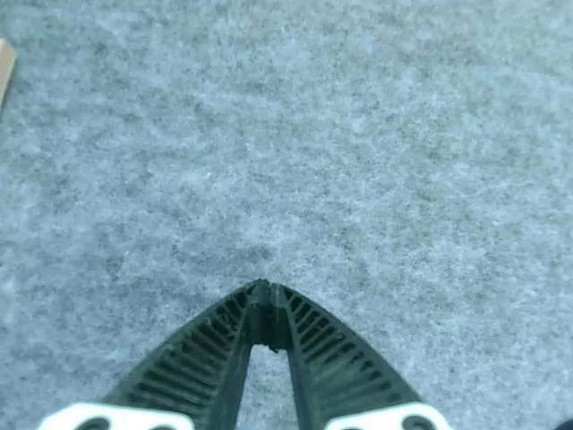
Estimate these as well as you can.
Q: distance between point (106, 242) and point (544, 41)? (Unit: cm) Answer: 18.9 cm
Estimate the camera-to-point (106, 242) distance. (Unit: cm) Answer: 13.9 cm
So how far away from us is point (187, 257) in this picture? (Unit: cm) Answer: 13.9 cm
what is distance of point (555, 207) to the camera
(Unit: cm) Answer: 15.0 cm
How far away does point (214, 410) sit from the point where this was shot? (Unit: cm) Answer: 7.8 cm
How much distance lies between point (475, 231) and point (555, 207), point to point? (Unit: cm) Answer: 3.2 cm
